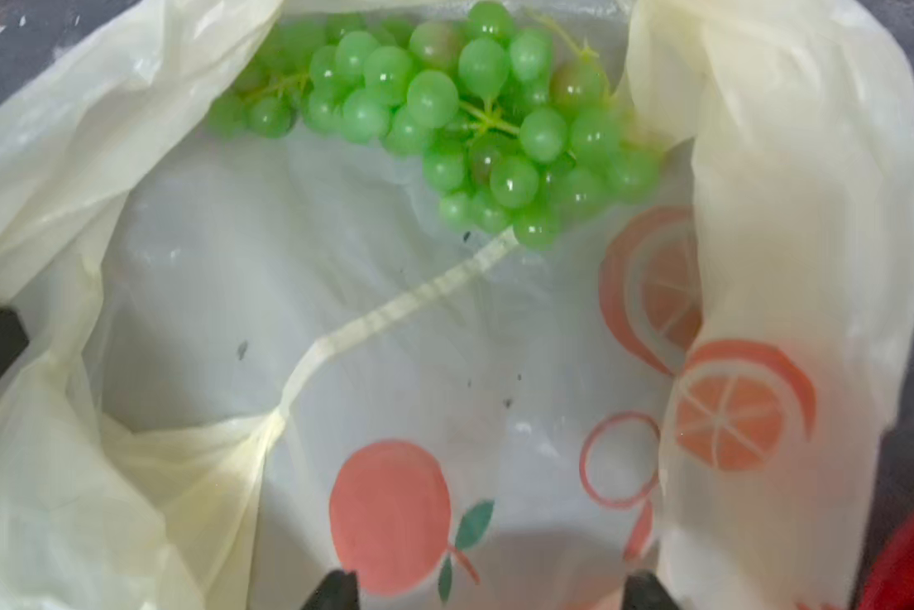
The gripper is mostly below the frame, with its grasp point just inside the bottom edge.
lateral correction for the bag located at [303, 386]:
left
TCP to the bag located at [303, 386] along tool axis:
5.0 inches
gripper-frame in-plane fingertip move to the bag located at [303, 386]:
left: 3.0 inches / down: 2.2 inches
